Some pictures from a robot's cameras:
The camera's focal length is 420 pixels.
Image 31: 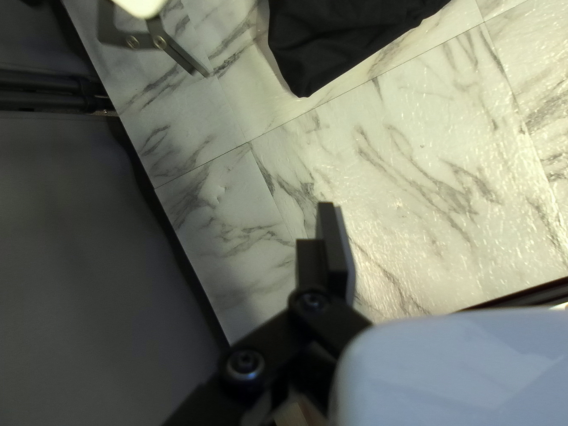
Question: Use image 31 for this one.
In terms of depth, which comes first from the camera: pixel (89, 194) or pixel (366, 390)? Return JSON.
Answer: {"estimate": "pixel (366, 390)"}

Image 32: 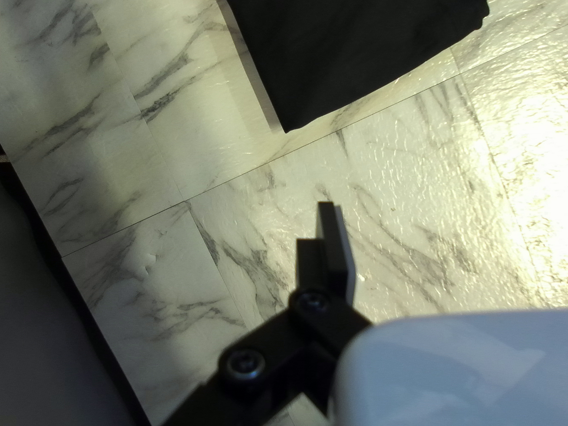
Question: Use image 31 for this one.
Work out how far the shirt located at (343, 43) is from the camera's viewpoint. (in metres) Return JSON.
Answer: {"estimate_m": 0.498}

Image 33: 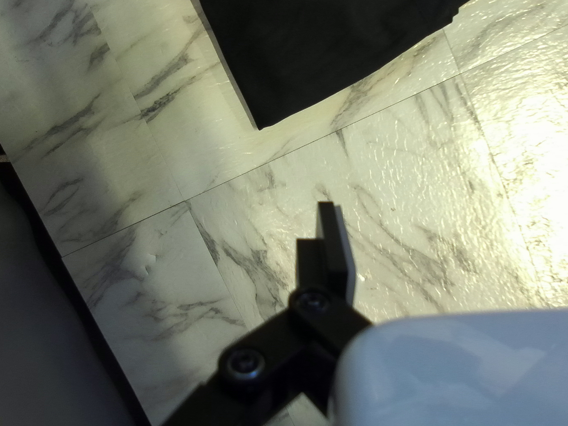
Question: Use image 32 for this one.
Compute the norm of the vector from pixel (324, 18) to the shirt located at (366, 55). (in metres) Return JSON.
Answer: {"estimate_m": 0.050}

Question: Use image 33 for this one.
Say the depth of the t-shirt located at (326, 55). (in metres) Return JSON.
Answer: {"estimate_m": 0.405}

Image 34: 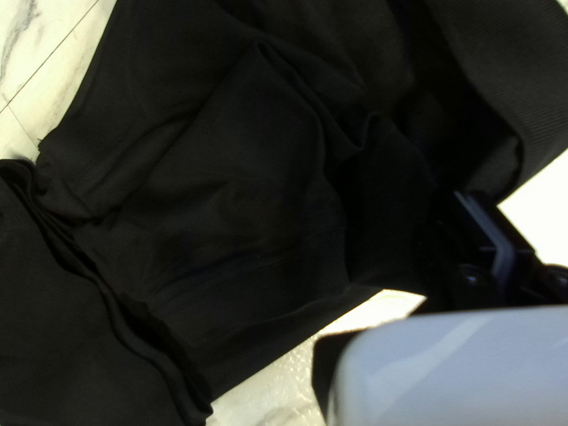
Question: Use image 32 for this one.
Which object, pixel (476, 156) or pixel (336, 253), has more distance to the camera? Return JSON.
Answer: {"estimate": "pixel (476, 156)"}

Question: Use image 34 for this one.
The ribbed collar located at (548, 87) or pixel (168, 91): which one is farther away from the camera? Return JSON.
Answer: {"estimate": "pixel (168, 91)"}

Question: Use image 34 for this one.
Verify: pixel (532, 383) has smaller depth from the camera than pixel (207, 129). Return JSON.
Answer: {"estimate": true}

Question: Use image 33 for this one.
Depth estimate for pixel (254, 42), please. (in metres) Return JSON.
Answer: {"estimate_m": 0.410}

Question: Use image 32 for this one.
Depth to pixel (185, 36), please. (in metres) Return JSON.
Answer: {"estimate_m": 0.437}

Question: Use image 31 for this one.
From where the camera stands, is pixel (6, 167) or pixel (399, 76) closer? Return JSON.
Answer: {"estimate": "pixel (6, 167)"}

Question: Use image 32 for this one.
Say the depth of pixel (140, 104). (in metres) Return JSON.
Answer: {"estimate_m": 0.449}

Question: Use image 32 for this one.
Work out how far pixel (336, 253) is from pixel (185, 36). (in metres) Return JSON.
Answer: {"estimate_m": 0.387}

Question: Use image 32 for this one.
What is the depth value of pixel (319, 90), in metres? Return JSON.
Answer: {"estimate_m": 0.414}

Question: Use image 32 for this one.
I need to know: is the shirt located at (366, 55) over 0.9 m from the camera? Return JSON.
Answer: {"estimate": false}

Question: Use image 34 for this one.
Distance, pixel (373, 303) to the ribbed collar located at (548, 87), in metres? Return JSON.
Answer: {"estimate_m": 0.139}

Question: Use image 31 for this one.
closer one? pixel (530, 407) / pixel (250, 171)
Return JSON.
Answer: {"estimate": "pixel (530, 407)"}

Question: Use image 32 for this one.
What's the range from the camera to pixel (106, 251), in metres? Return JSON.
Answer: {"estimate_m": 0.471}

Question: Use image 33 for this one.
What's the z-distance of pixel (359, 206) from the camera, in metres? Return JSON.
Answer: {"estimate_m": 0.450}

